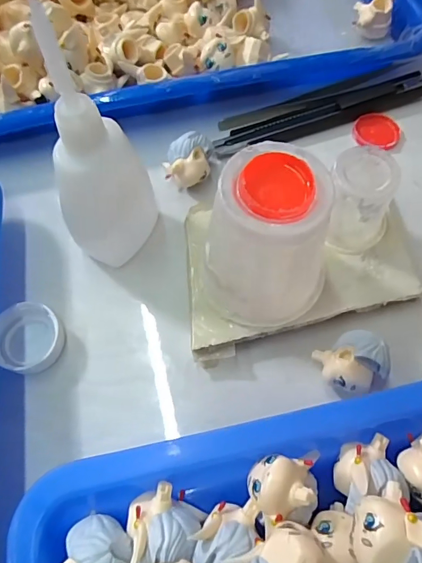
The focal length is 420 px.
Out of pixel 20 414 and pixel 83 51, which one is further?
pixel 83 51

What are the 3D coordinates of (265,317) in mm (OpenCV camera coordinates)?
(24, 16, 185)

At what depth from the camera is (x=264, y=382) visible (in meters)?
0.18

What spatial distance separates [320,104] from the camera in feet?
0.81

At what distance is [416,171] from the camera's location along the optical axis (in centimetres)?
23.3

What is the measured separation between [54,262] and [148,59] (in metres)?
0.13

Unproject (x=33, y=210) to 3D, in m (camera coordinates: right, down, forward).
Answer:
(-0.095, -0.038, 0.226)

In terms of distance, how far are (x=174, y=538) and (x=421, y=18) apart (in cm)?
29.6

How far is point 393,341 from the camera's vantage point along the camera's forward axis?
0.631ft

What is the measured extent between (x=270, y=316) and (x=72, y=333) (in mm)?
91

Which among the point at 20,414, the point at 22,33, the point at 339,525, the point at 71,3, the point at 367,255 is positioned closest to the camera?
the point at 339,525

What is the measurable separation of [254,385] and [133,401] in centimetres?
5.3

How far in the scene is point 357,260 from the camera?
199mm

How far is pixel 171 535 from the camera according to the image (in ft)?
0.45

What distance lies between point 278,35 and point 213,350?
0.22 meters

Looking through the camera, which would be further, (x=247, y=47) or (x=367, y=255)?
(x=247, y=47)

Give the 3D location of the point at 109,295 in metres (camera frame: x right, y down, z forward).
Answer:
(-0.049, 0.007, 0.202)

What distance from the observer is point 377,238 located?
7.98 inches

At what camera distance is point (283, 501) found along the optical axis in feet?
0.45

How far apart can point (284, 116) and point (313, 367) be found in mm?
146

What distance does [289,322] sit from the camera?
185 mm

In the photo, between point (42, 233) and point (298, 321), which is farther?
point (42, 233)

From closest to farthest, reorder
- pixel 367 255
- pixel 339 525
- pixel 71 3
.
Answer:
pixel 339 525 → pixel 367 255 → pixel 71 3
